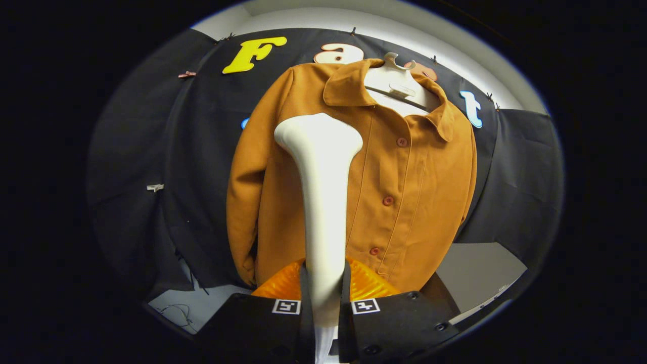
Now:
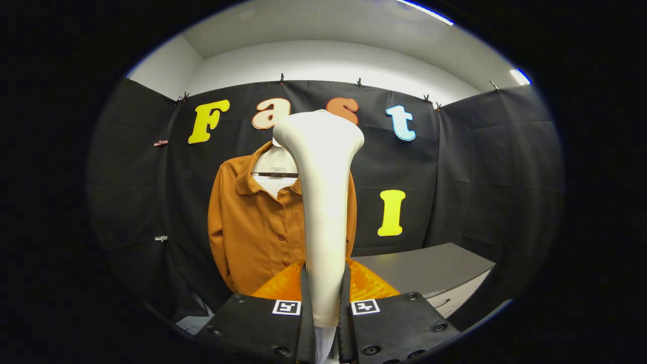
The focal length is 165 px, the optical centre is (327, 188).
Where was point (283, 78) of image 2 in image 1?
[355, 31]
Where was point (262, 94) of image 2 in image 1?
[329, 39]
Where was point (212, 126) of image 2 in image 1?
[259, 57]
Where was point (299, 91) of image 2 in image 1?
[374, 45]
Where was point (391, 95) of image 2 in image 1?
[463, 81]
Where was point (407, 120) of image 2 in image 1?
[476, 108]
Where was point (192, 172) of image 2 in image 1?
[219, 104]
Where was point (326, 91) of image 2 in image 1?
[403, 54]
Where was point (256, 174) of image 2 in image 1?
[363, 86]
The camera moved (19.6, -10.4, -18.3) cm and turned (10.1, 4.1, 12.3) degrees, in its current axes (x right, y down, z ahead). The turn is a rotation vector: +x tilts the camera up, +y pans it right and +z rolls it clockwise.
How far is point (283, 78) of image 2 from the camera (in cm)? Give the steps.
Match in image 1: (355, 31)
Lens distortion: too large to triangulate
Depth by eye ~ 82.3 cm
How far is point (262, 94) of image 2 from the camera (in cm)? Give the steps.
Match in image 1: (329, 39)
Lens distortion: too large to triangulate
Depth by eye ~ 79.1 cm
